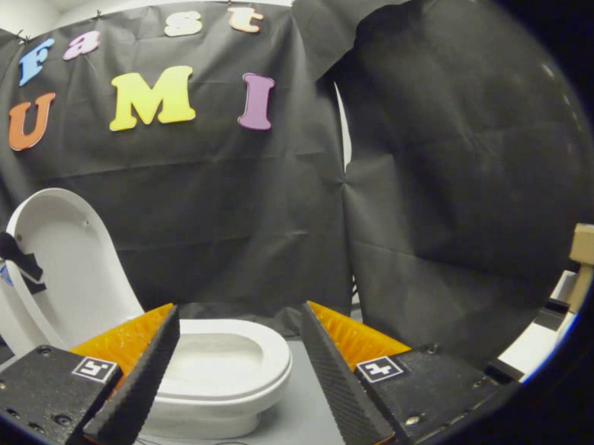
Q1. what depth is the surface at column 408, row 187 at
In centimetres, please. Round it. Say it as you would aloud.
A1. Seventy-four centimetres.

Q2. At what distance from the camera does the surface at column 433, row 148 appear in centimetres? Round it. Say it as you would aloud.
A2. Sixty centimetres.

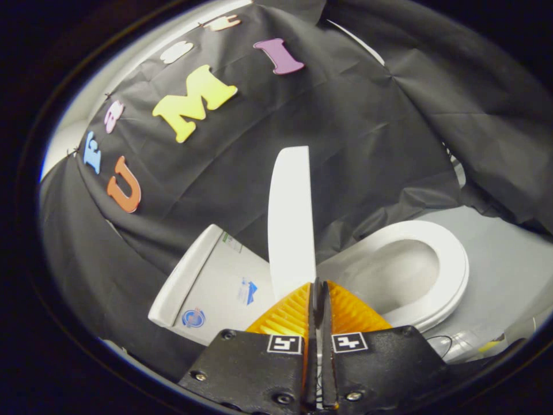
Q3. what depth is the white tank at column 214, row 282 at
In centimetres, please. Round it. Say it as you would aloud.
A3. Thirty-nine centimetres.

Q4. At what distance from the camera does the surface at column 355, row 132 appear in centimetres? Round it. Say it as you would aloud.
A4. Seventy-nine centimetres.

